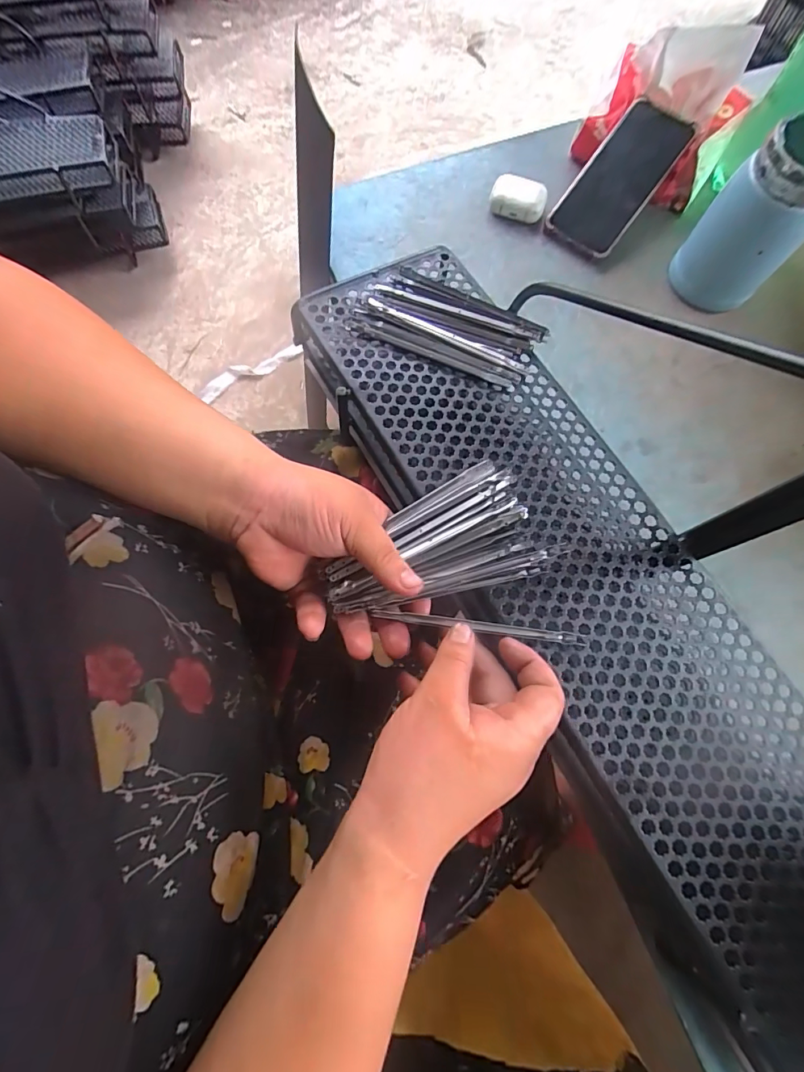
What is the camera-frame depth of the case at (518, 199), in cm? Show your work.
Opposite edges: (490, 191), (545, 207)
Actual size across the view ≈ 6.3 cm
Size in pixels = √((545 − 490)² + (207 − 191)²) = 57 px
Focal length ≈ 450 px
Depth = focal length × actual size / size in pixels = 450 × 6.3 / 57 = 49.7 cm
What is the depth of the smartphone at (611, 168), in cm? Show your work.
Opposite edges: (668, 112), (568, 246)
Actual size across the view ≈ 18.5 cm
Size in pixels = √((668 − 568)² + (246 − 112)²) = 167 px
Depth = focal length × actual size / size in pixels = 450 × 18.5 / 167 = 49.9 cm
